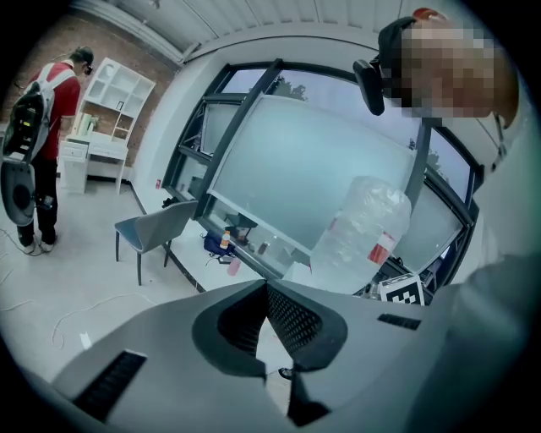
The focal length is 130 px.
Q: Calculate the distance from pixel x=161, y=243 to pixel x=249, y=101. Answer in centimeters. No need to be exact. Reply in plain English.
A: It's about 158 centimetres.
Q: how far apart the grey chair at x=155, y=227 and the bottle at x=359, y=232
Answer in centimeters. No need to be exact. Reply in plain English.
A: Looks like 94 centimetres.
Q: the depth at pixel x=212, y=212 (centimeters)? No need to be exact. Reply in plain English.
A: Around 153 centimetres.
